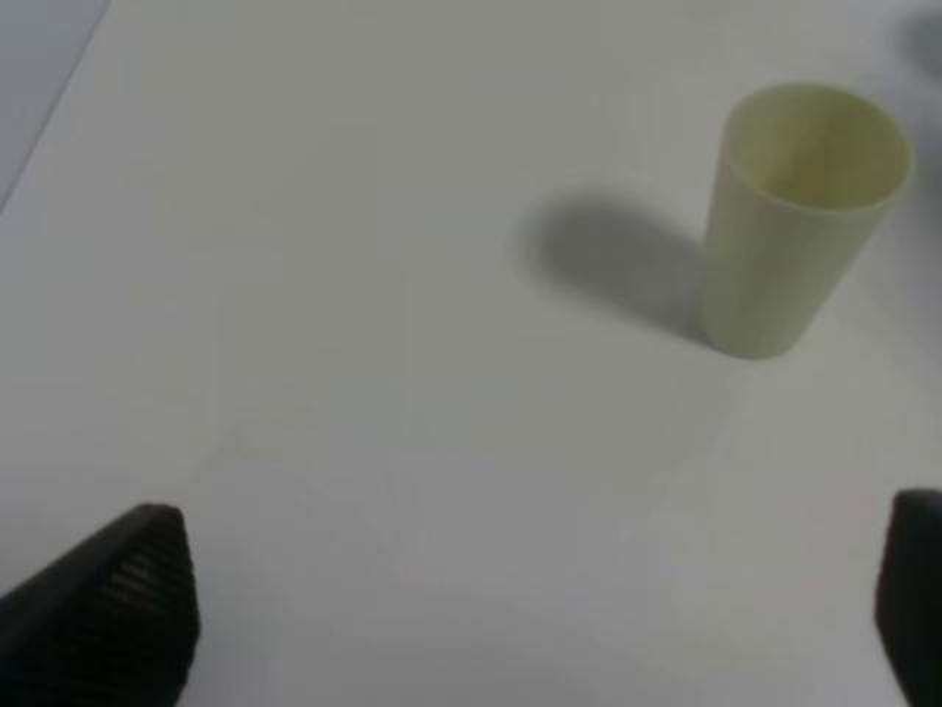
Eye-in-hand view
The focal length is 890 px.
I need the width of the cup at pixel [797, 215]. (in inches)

2.3

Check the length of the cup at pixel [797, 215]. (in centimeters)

10.8

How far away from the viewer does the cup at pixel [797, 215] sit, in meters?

0.300

